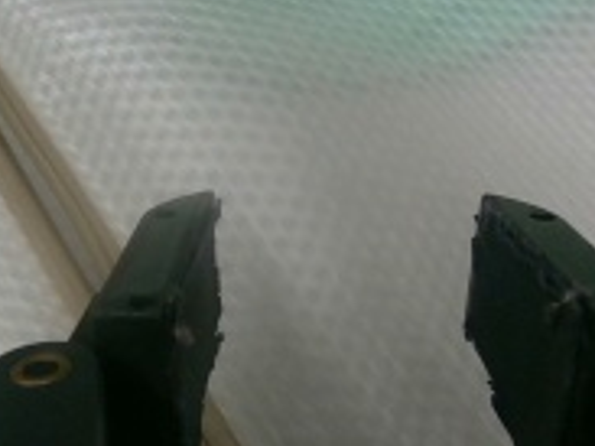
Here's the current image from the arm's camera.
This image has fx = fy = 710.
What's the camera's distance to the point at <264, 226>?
13.9cm.
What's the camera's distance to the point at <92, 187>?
13.9cm.
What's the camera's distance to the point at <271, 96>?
15.1cm.
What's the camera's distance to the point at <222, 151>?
14.3cm.
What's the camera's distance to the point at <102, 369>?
7.2cm.
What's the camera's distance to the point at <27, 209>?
14.0cm.
